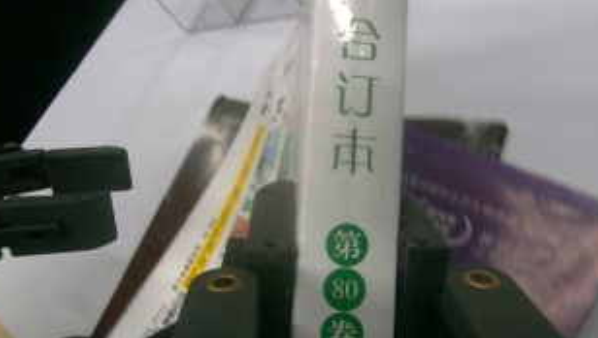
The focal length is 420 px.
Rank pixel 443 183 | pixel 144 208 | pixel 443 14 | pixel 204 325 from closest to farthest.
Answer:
1. pixel 204 325
2. pixel 443 183
3. pixel 443 14
4. pixel 144 208

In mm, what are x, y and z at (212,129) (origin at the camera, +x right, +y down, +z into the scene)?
(-67, -30, 326)

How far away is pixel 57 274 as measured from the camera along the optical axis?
1.113ft

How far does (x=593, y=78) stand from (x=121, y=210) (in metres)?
0.329

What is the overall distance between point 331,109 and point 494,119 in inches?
6.93

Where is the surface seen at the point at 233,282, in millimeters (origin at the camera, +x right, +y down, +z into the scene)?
(-11, 20, 72)

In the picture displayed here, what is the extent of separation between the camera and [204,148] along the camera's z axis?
1.047 ft

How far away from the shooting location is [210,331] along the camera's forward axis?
5.9 cm

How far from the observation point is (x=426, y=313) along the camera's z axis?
77 mm

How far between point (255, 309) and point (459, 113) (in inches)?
8.05

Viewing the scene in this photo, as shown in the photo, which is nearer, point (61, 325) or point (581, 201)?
point (581, 201)

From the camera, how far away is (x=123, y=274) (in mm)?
290

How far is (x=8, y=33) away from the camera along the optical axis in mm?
923

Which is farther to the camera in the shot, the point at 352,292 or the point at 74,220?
the point at 74,220

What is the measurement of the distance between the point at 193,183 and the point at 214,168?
2.0 cm

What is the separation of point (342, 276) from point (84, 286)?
0.304m

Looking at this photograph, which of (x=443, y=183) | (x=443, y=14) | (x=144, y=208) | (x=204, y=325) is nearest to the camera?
(x=204, y=325)

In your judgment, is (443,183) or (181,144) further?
(181,144)

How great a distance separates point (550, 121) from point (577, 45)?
49mm

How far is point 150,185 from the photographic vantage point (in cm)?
34.2

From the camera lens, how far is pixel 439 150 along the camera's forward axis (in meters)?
0.216

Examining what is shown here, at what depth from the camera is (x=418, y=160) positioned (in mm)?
218

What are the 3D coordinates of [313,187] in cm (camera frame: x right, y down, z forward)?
(0.3, 0.3, 7.7)
